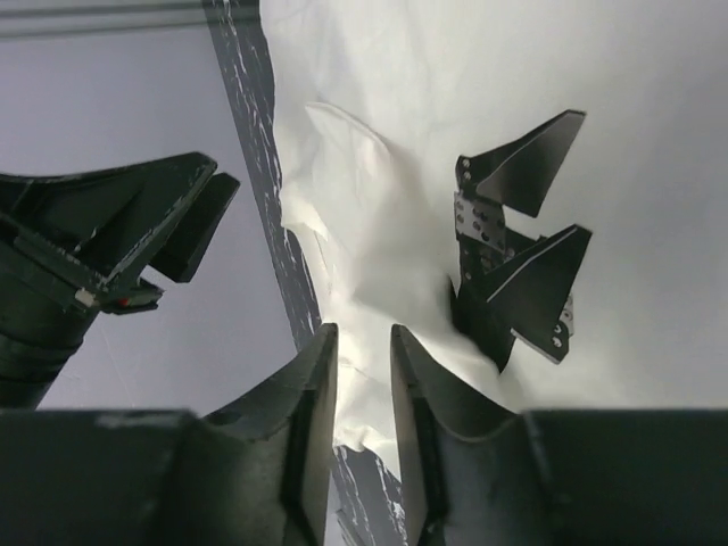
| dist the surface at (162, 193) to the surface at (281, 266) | 300 mm. |
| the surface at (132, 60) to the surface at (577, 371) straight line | 594 mm. |
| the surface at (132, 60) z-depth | 527 mm. |
